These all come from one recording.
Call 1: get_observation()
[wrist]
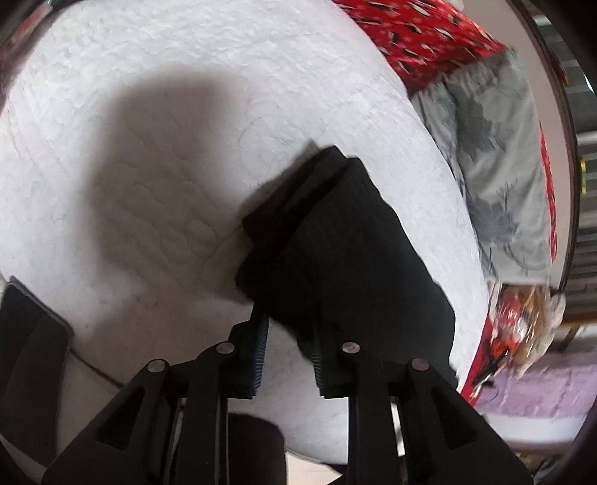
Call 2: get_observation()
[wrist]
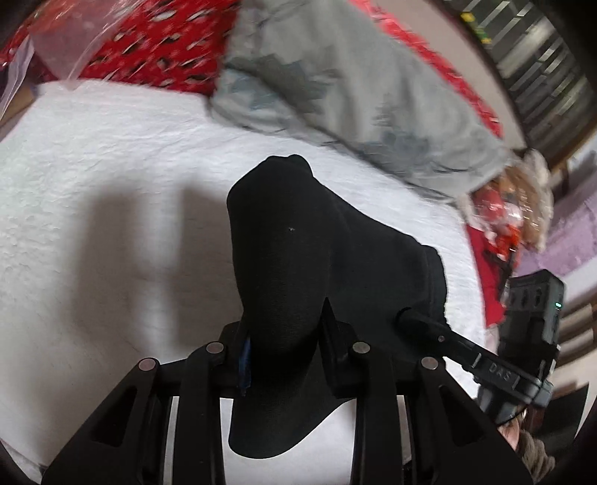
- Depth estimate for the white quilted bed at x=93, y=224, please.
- 16.3cm.
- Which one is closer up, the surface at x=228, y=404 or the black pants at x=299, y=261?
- The black pants at x=299, y=261.
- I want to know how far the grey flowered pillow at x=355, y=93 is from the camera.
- 24.8cm.
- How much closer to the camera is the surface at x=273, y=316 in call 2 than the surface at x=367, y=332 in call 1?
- 7.2cm.
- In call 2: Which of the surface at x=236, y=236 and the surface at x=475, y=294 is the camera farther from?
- The surface at x=475, y=294.
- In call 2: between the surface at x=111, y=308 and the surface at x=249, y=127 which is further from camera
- The surface at x=249, y=127.
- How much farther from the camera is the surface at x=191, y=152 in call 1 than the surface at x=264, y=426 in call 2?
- 3.3cm.
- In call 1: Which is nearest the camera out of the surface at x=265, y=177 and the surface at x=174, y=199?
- The surface at x=174, y=199.
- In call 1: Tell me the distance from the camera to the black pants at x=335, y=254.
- 12.8cm.
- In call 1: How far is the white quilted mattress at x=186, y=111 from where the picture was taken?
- 11.2cm.
